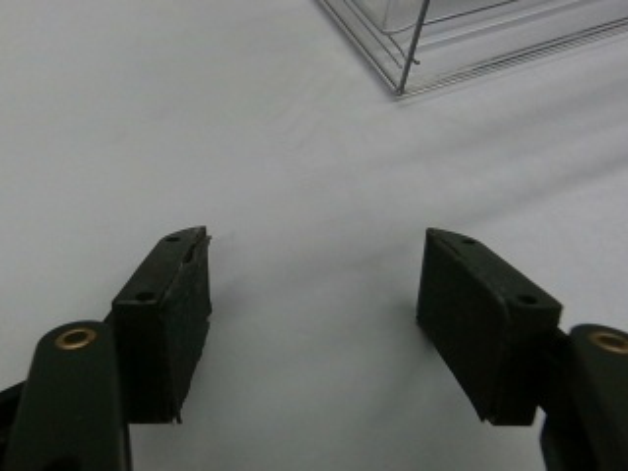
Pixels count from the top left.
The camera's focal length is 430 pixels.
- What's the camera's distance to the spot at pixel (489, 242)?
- 0.130 metres
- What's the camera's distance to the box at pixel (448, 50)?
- 0.173 metres
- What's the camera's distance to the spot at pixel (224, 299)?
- 0.109 metres
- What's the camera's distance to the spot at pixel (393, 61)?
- 0.168 metres
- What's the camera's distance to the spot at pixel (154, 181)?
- 0.132 metres
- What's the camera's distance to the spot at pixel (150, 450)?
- 0.096 metres
